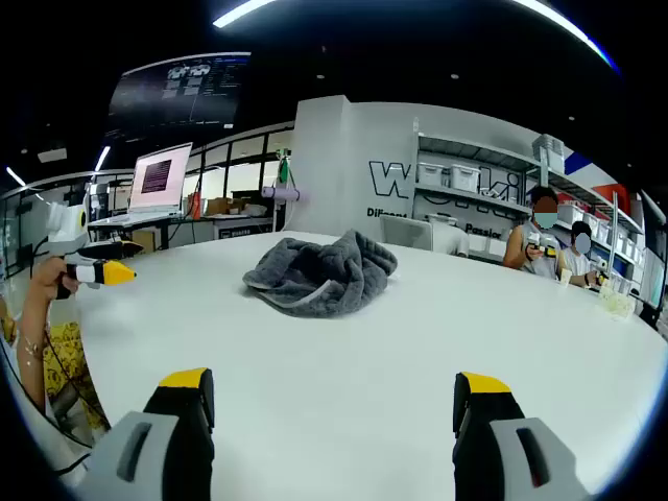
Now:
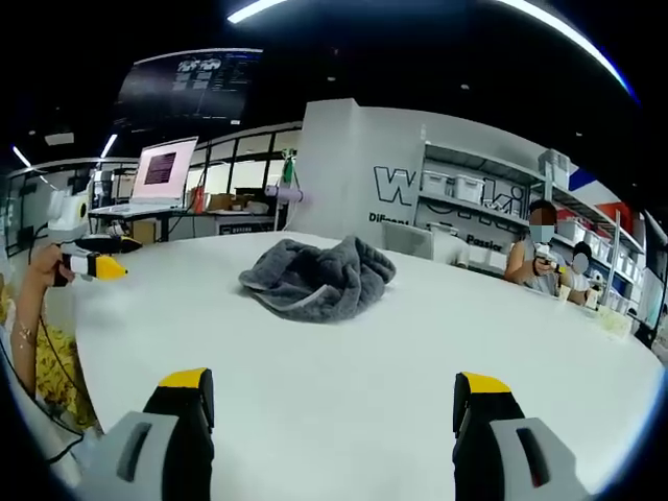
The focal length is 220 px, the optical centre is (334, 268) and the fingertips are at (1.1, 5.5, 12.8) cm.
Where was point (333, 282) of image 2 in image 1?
[336, 277]
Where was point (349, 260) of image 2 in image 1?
[350, 254]
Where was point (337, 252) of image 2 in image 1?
[338, 247]
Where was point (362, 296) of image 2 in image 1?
[366, 290]
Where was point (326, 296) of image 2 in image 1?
[330, 291]
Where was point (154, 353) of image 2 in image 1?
[162, 357]
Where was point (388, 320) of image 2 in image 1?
[392, 312]
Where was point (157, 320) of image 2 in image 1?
[163, 326]
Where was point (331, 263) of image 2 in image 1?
[333, 258]
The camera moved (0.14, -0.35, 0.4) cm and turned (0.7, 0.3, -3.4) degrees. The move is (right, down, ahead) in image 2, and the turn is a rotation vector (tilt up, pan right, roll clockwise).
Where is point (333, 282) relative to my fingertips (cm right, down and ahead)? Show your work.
Same point in image 1: (336, 277)
Lens distortion: small
Corrected for the turn = (336, 277) rotated by (-0.7, -0.3, 3.4) degrees = (334, 280)
Disparity in y = 280 - 282 = -2 px, too small to triangulate
Depth ≈ 36.0 cm
Right of the camera = (x - centre x) * depth / focal length = (333 - 334) * 36.0 / 220 = -0.2 cm
Down from the camera = (y - centre y) * depth / focal length = (282 - 268) * 36.0 / 220 = 2.3 cm
From the fingertips = (right, down, depth) - fingertips = (-0.2, 2.3, 36.0) - (1.1, 5.5, 12.8) = (-1.3, -3.2, 23.2) cm
Between the fingers? no
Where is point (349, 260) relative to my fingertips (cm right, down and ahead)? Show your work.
Same point in image 1: (350, 254)
Lens distortion: small
Corrected for the turn = (350, 254) rotated by (-0.7, -0.3, 3.4) degrees = (350, 258)
Disparity in y = 258 - 260 = -2 px, too small to triangulate
Depth ≈ 38.0 cm
Right of the camera = (x - centre x) * depth / focal length = (349 - 334) * 38.0 / 220 = 2.6 cm
Down from the camera = (y - centre y) * depth / focal length = (260 - 268) * 38.0 / 220 = -1.4 cm
From the fingertips = (right, down, depth) - fingertips = (2.6, -1.4, 38.0) - (1.1, 5.5, 12.8) = (1.5, -6.9, 25.2) cm
Between the fingers? no
